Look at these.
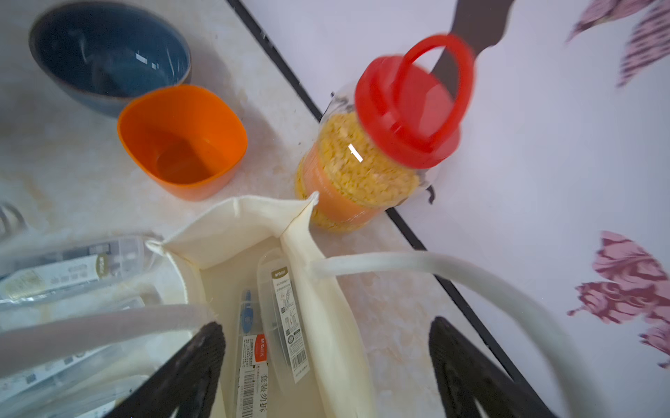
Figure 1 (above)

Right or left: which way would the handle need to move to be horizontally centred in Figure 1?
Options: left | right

left

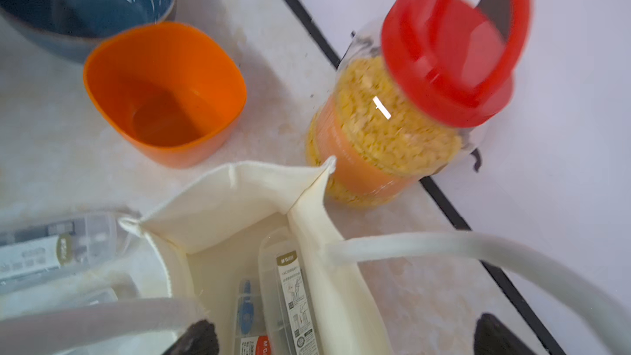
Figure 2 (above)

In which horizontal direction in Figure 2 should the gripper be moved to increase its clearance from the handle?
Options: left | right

left

